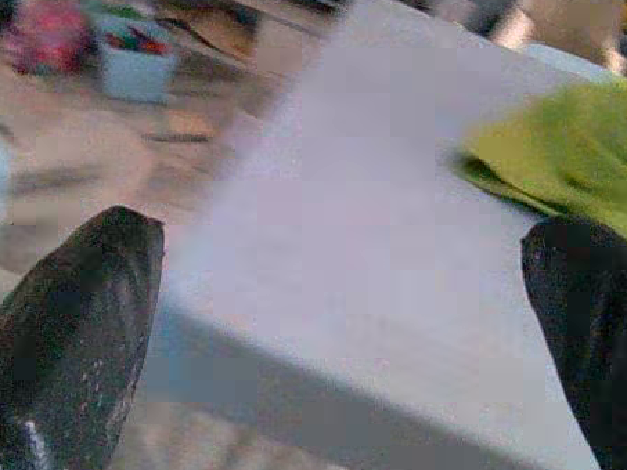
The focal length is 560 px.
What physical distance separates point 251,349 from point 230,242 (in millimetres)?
49

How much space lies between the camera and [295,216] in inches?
9.70

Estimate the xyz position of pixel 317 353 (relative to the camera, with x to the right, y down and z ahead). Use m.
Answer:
(0.001, 0.039, 0.188)

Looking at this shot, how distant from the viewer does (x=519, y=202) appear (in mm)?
341

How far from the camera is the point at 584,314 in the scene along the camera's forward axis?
0.083m

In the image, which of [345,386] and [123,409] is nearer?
[123,409]

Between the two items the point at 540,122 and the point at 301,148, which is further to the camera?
the point at 540,122

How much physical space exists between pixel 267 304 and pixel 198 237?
3.8cm

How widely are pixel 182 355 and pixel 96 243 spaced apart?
11.2 centimetres

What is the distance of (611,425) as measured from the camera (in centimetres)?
7.9

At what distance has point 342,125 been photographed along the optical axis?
347 millimetres

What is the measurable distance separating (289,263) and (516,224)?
156 millimetres

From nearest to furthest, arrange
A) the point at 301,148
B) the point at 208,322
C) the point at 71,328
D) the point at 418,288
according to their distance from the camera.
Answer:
1. the point at 71,328
2. the point at 208,322
3. the point at 418,288
4. the point at 301,148

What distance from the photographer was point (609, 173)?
346 mm

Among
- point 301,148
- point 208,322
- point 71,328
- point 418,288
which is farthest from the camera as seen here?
point 301,148

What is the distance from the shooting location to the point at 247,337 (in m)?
0.182

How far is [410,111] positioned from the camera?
41.3cm

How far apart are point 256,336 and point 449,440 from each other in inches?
2.77

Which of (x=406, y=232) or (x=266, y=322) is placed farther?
(x=406, y=232)

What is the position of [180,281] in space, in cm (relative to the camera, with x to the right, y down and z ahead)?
(-4.5, 1.5, 19.0)

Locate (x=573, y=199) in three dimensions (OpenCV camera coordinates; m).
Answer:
(0.154, -0.021, 0.334)

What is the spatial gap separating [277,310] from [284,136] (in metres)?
0.136

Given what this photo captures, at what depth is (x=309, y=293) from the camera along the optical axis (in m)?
0.210
